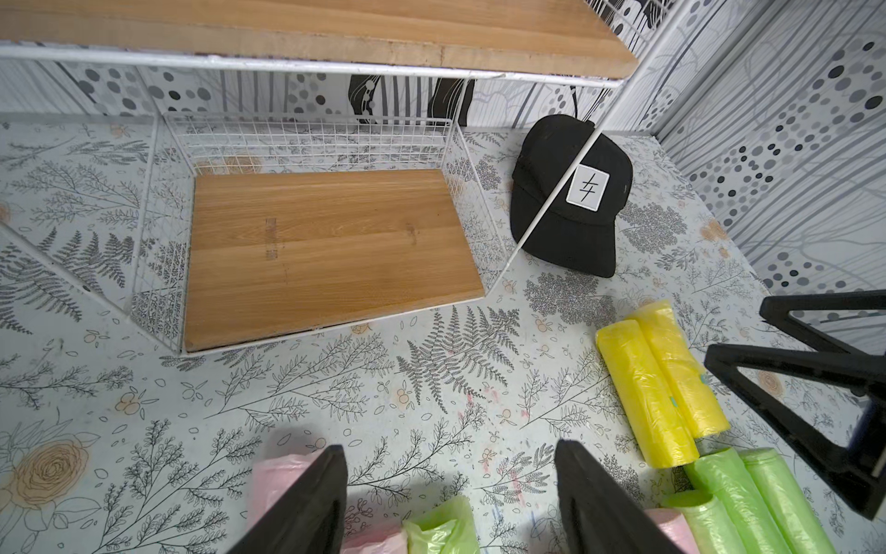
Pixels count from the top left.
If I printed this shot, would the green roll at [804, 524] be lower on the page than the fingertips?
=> Yes.
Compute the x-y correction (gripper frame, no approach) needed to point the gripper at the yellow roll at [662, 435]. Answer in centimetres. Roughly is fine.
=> Right: 21 cm and down: 18 cm.
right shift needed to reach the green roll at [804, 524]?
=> Yes.
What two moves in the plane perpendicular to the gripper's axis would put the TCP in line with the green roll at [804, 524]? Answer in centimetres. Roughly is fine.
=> Right: 34 cm and down: 24 cm.
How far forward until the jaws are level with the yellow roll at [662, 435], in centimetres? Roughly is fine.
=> 15 cm.
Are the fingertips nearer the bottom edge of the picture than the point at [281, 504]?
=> No.
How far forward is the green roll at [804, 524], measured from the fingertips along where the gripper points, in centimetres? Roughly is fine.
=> 10 cm.
